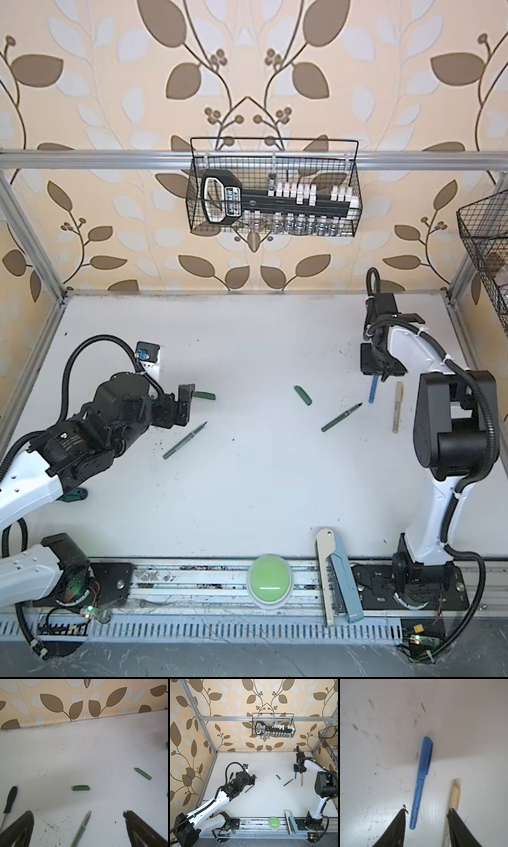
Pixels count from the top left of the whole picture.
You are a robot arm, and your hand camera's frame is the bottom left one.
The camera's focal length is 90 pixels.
The distance separating the black-handled screwdriver at (10, 799) and the surface at (121, 745) is roughly 461mm.
From the viewpoint of this photo, the surface at (45, 840) is 244mm away.
The camera sees the surface at (141, 753) at a depth of 420mm.
From the viewpoint of this photo, the surface at (29, 694) is 394mm away.
The depth of the black-handled screwdriver at (10, 799) is 275mm.
From the surface at (85, 717) to the surface at (139, 787) it is 434mm.
Of the surface at (139, 787) and the surface at (85, 717), the one with the larger depth is the surface at (85, 717).
